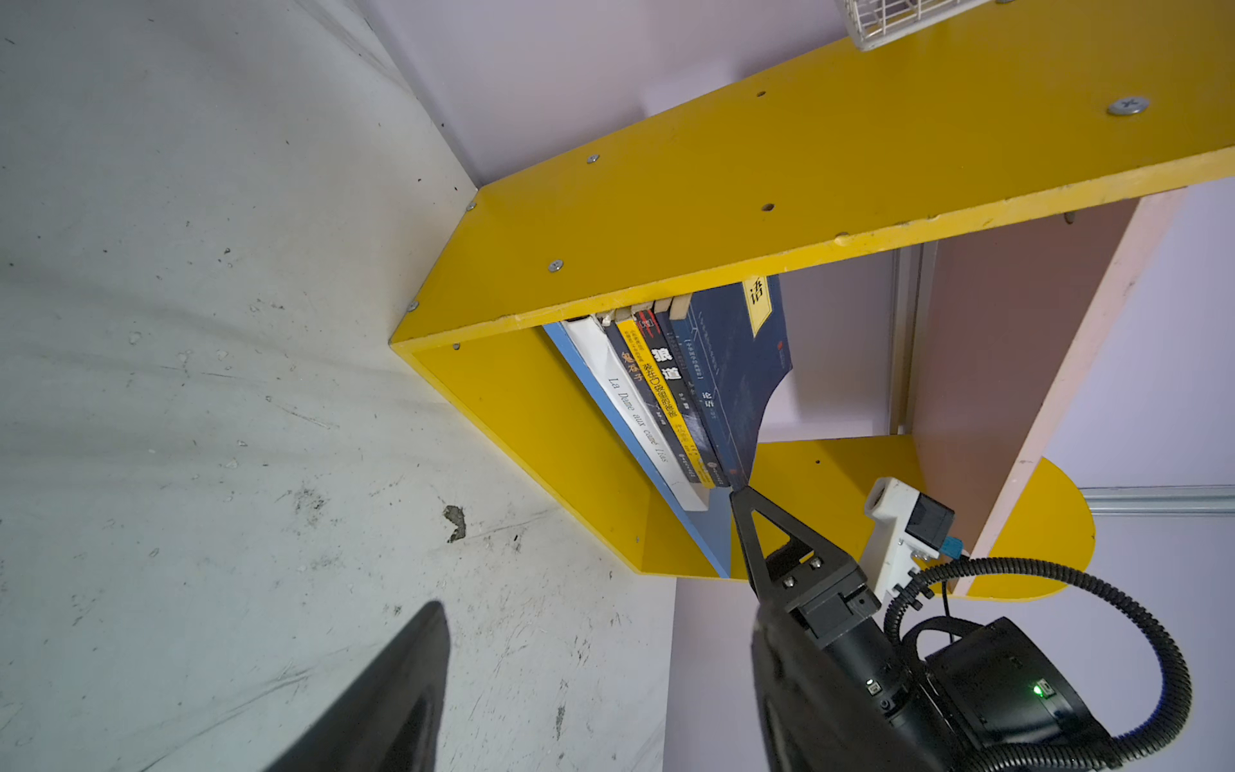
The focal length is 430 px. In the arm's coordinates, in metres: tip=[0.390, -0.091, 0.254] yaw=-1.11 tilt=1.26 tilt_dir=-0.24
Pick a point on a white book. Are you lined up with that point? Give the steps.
White book: pixel (585, 330)
Where the gripper would land if it went straight down: (122, 594)
Error right in the image ~ 0.120 m
Error up in the image ~ 0.136 m
Image right, in the arm's axes = (cos(yaw), sin(yaw)) = (cos(-1.11), sin(-1.11)) = (0.445, -0.896)
Image up, in the arm's axes = (-sin(yaw), cos(yaw)) = (0.896, 0.445)
Move = error right * image right + error up * image up = 0.120 * (0.445, -0.896) + 0.136 * (0.896, 0.445) = (0.175, -0.047) m
New position = tip + move = (0.390, -0.091) + (0.175, -0.047) = (0.565, -0.138) m
Distance to move = sqrt(0.175**2 + (-0.047)**2) = 0.181 m
Lined up (within 0.02 m)? 0.181 >= 0.02, so no
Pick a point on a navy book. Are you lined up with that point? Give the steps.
Navy book: pixel (727, 320)
Where the gripper would land if it went straight down: (122, 594)
Error right in the image ~ 0.169 m
Error up in the image ~ 0.147 m
Image right, in the arm's axes = (cos(yaw), sin(yaw)) = (cos(-1.11), sin(-1.11)) = (0.445, -0.896)
Image up, in the arm's axes = (-sin(yaw), cos(yaw)) = (0.896, 0.445)
Move = error right * image right + error up * image up = 0.169 * (0.445, -0.896) + 0.147 * (0.896, 0.445) = (0.207, -0.086) m
New position = tip + move = (0.390, -0.091) + (0.207, -0.086) = (0.597, -0.177) m
Distance to move = sqrt(0.207**2 + (-0.086)**2) = 0.224 m
Lined up (within 0.02 m)? 0.224 >= 0.02, so no
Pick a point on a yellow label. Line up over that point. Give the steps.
Yellow label: pixel (765, 307)
Where the gripper would land if it went straight down: (122, 594)
Error right in the image ~ 0.240 m
Error up in the image ~ 0.186 m
Image right, in the arm's axes = (cos(yaw), sin(yaw)) = (cos(-1.11), sin(-1.11)) = (0.445, -0.896)
Image up, in the arm's axes = (-sin(yaw), cos(yaw)) = (0.896, 0.445)
Move = error right * image right + error up * image up = 0.240 * (0.445, -0.896) + 0.186 * (0.896, 0.445) = (0.273, -0.132) m
New position = tip + move = (0.390, -0.091) + (0.273, -0.132) = (0.663, -0.223) m
Distance to move = sqrt(0.273**2 + (-0.132)**2) = 0.303 m
Already lined up (within 0.02 m)? 0.303 >= 0.02, so no
